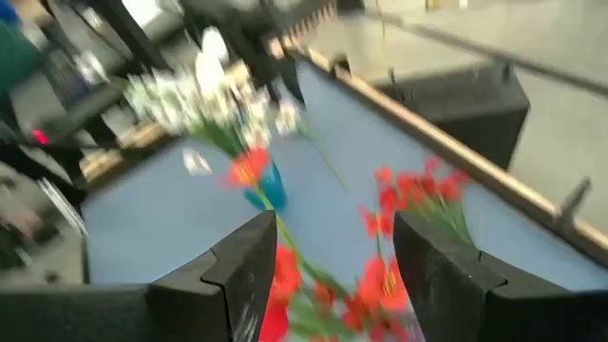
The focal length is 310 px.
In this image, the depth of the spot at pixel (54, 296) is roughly 3.4 centimetres.
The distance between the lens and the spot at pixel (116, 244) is 68.9 centimetres.
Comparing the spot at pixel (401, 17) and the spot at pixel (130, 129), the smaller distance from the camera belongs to the spot at pixel (130, 129).
